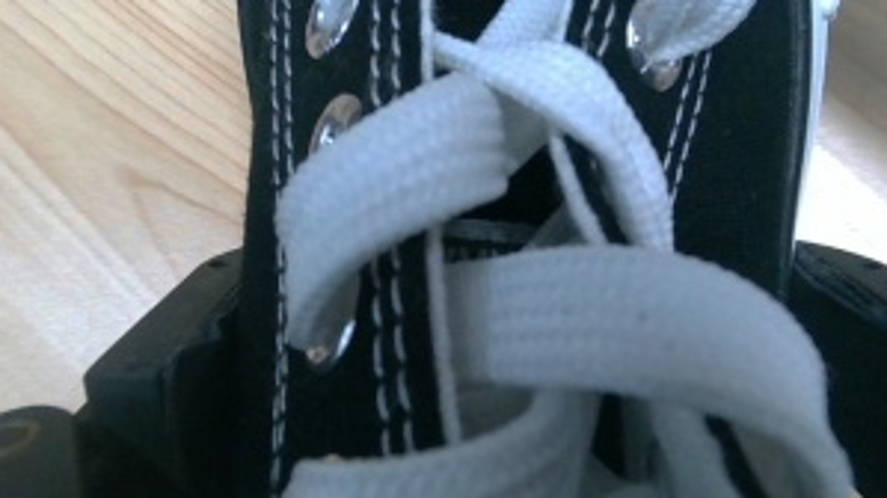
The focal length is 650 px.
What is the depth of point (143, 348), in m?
0.067
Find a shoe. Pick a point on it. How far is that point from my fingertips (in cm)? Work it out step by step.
Where the fingertips would meet: at (527, 277), depth ≈ 11.2 cm
Shoe: at (532, 425), depth ≈ 5.5 cm
Ahead = object depth - fingertip depth = 5.5 - 11.2 = -5.7 cm
Right of the fingertips ≈ -0.4 cm
Down from the fingertips ≈ 0.9 cm
Total distance = √(ahead² + right² + down²) = √((-5.7)² + (-0.4)² + 0.9²) = 5.8 cm
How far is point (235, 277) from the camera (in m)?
0.084
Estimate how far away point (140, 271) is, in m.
0.140
